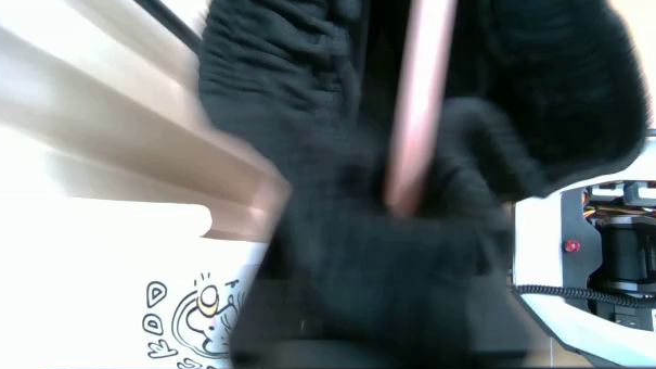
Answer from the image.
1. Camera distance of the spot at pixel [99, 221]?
44.6 cm.
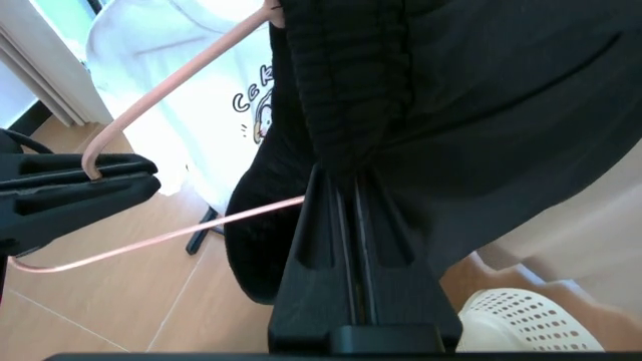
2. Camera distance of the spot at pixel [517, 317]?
99.8 cm.
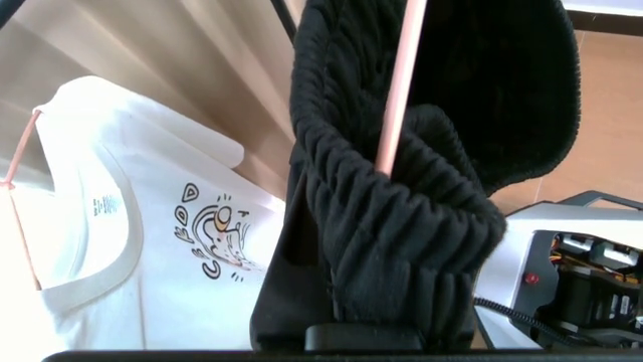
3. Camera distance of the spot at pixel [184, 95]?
70.4 cm.
